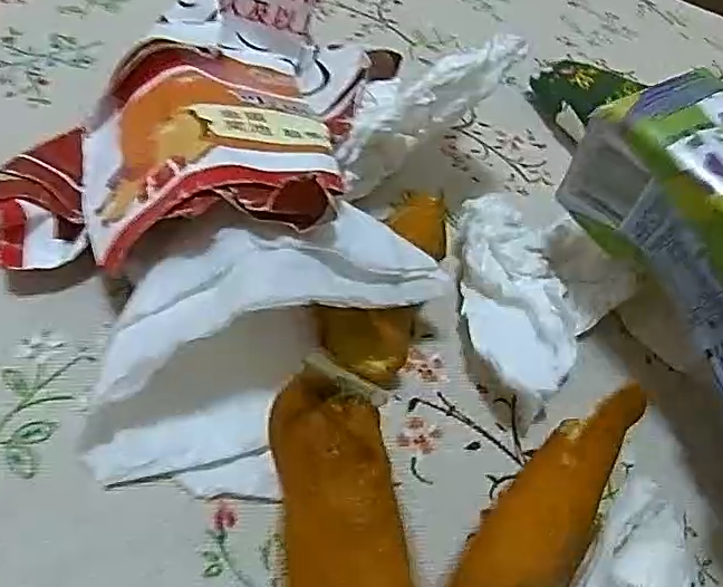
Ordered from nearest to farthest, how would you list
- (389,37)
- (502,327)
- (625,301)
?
(502,327) → (625,301) → (389,37)

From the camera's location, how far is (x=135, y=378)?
0.419 ft

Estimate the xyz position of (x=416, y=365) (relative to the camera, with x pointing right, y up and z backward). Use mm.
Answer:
(13, -17, -165)

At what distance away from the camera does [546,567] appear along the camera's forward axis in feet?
0.385

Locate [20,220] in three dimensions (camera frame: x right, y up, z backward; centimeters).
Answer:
(-8.1, 2.1, -15.3)

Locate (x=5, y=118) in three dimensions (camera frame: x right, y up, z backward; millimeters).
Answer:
(-108, 60, -193)

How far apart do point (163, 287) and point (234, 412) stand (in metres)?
0.032

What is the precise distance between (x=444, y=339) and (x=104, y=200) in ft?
0.292

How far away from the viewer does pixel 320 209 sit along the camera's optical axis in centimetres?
14.3

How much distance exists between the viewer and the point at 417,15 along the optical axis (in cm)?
29.2

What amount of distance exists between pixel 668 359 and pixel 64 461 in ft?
0.534

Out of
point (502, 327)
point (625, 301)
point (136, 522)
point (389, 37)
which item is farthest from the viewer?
point (389, 37)

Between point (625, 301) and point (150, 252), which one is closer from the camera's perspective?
point (150, 252)

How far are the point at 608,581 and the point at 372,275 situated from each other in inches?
3.10

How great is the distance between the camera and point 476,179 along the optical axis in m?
0.220

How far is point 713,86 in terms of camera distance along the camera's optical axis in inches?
6.00

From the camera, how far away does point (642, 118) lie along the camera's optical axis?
0.475 feet

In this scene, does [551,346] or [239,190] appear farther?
[551,346]

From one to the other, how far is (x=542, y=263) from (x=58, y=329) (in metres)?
0.127

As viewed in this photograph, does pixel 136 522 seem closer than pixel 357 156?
Yes

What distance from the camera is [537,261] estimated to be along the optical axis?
0.612 ft

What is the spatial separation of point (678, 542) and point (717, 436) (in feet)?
0.188

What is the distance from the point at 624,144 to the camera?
147 millimetres
